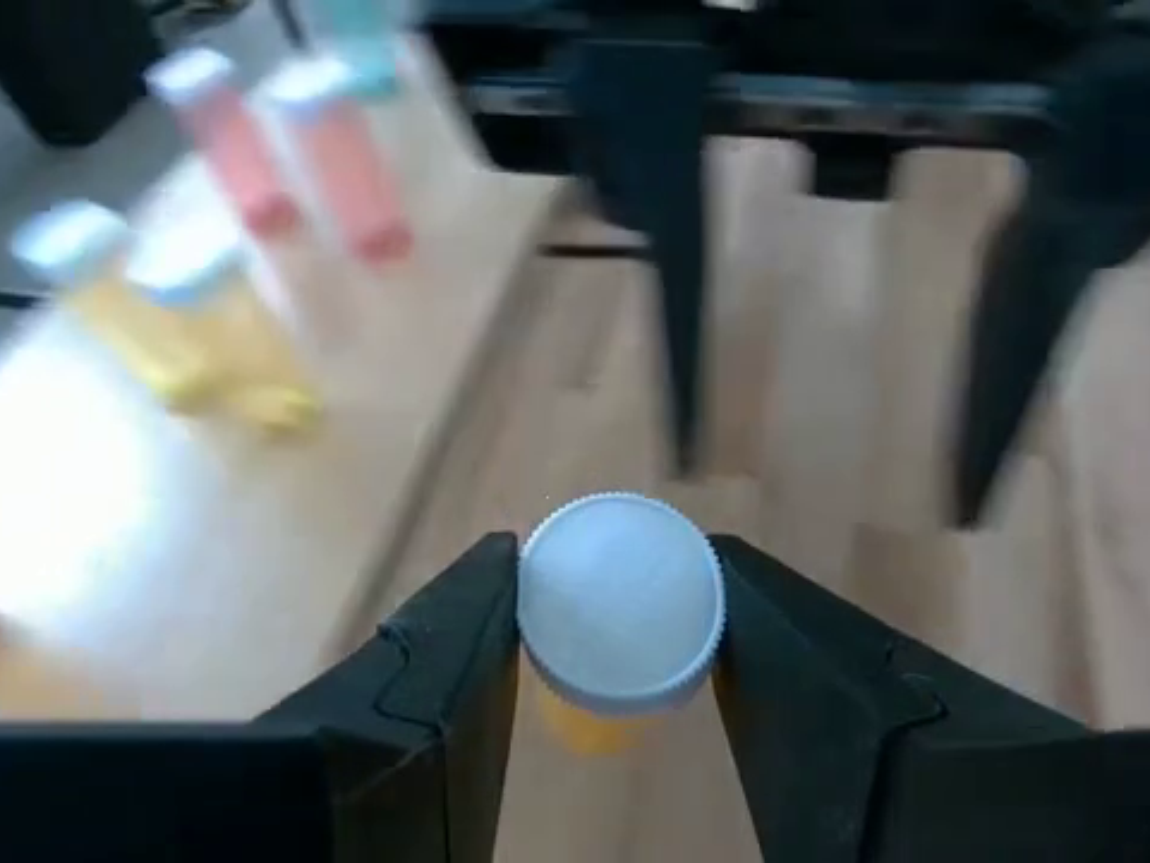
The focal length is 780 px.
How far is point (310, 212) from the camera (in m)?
0.311
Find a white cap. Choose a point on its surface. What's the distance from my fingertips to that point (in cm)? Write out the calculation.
Where the fingertips would meet: pixel (625, 573), depth: about 11.0 cm
White cap: pixel (535, 614), depth: about 9.0 cm
Ahead = object depth - fingertip depth = 9.0 - 11.0 = -2.0 cm
Right of the fingertips: about -1.2 cm
Down from the fingertips: about 0.2 cm
Distance = sqrt(ahead^2 + right^2 + down^2) = sqrt((-2.0)^2 + (-1.2)^2 + 0.2^2) = 2.3 cm
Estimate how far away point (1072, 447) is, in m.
0.336
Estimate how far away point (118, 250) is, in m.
0.214
